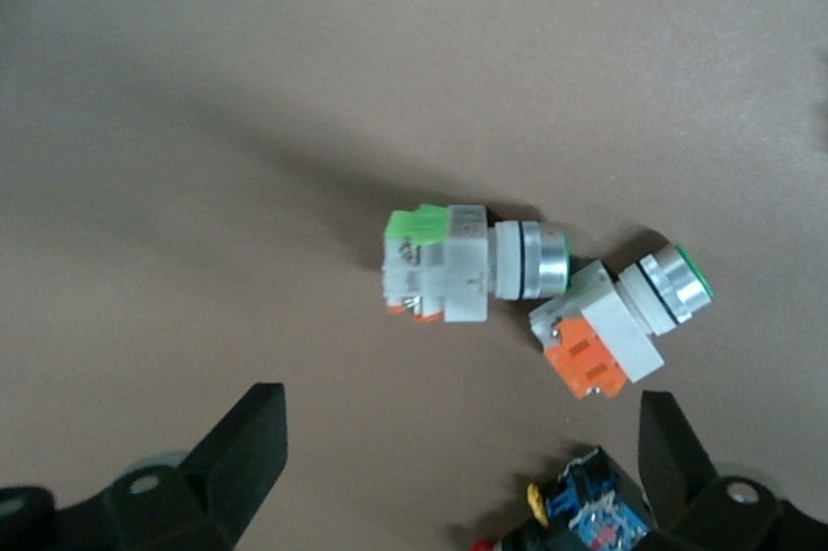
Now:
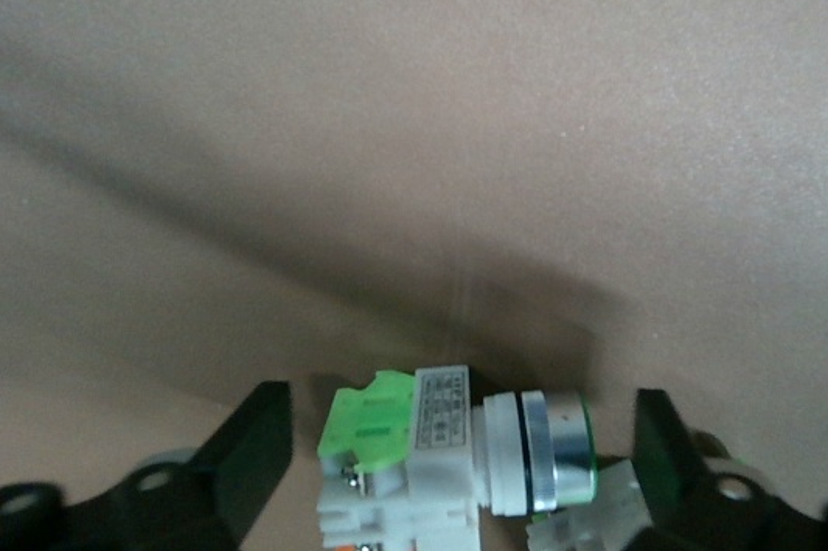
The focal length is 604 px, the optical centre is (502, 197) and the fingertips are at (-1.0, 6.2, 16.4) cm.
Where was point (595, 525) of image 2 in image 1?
[574, 298]
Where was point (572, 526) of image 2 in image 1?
[559, 303]
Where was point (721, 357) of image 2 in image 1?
[659, 195]
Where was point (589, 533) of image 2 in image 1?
[570, 303]
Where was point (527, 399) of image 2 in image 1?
[526, 225]
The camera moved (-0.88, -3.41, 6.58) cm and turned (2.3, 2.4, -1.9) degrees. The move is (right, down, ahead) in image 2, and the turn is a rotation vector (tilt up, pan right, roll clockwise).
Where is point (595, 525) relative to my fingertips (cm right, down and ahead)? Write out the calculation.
Match in image 1: (574, 298)
Lens distortion: small
With the camera's turn undone = (574, 298) rotated by (-2.3, -2.4, 1.9) degrees = (545, 325)
Shift in y = 325 - 525 = -200 px
Pixels from centre = 325 - 197 = 128 px
Depth = (focal length × move down - pixels from centre × move ahead) / shift = (604 × (-3.41) - 128 × 6.58) / (-200) = (-2059.64 - 842.24) / (-200) = -2901.88 / (-200) = 14.5 cm
Right of the camera = (x - centre x) × depth / focal length = (595 - 502) × 14.5 / 604 = 2.2 cm
Down from the camera = (y - centre y) × depth / focal length = (525 - 197) × 14.5 / 604 = 7.9 cm
From the fingertips = (right, down, depth) - fingertips = (2.2, 7.9, 14.5) - (-1.0, 6.2, 16.4) = (3.2, 1.7, -1.9) cm
Between the fingers? maybe
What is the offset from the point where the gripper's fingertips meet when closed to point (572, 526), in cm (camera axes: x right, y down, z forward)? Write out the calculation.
Match in image 1: (559, 303)
Lens distortion: small
With the camera's turn undone = (559, 303) rotated by (-2.3, -2.4, 1.9) degrees = (530, 329)
Shift in y = 329 - 526 = -197 px
Pixels from centre = 329 - 197 = 132 px
Depth = (focal length × move down - pixels from centre × move ahead) / shift = (604 × (-3.41) - 132 × 6.58) / (-197) = (-2059.64 - 868.56) / (-197) = -2928.2 / (-197) = 14.9 cm
Right of the camera = (x - centre x) × depth / focal length = (572 - 502) × 14.9 / 604 = 1.7 cm
Down from the camera = (y - centre y) × depth / focal length = (526 - 197) × 14.9 / 604 = 8.1 cm
From the fingertips = (right, down, depth) - fingertips = (1.7, 8.1, 14.9) - (-1.0, 6.2, 16.4) = (2.7, 1.9, -1.5) cm
Between the fingers? no
